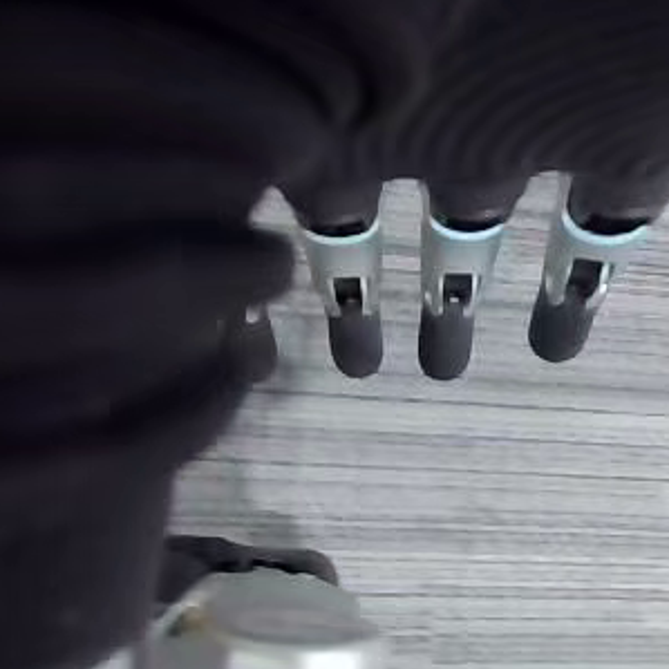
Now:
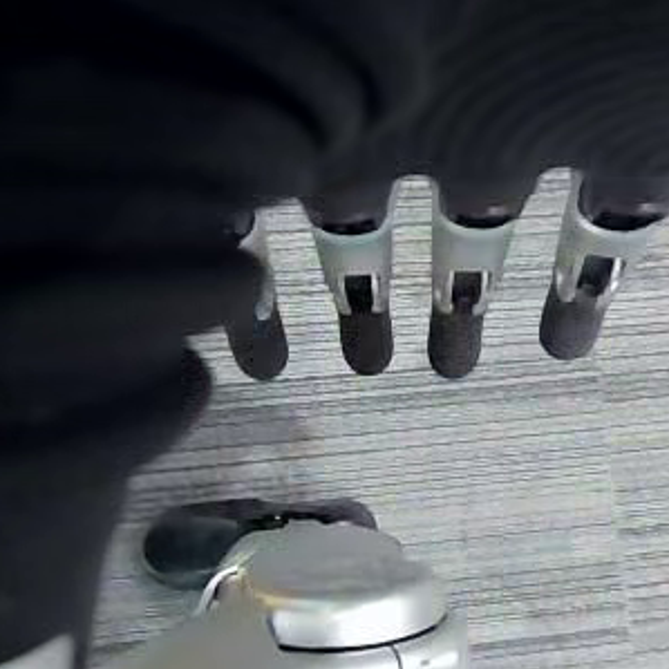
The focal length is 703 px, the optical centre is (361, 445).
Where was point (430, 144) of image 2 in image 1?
on the gripper
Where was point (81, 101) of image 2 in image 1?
on the gripper
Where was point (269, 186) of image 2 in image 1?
on the gripper
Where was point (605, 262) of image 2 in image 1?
on the gripper
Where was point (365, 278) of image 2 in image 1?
on the gripper
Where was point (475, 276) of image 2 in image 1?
on the gripper
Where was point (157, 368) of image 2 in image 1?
on the gripper
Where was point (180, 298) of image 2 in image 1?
on the gripper
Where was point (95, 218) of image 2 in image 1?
on the gripper
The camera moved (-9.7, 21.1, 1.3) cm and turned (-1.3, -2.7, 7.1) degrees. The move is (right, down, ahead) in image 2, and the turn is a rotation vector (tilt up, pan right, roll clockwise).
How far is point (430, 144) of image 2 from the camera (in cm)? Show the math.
Match in image 1: it moves with the camera, so can't triangulate
Depth ≈ 8.8 cm
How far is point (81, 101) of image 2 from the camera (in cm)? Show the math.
Match in image 1: it moves with the camera, so can't triangulate
Depth ≈ 5.0 cm
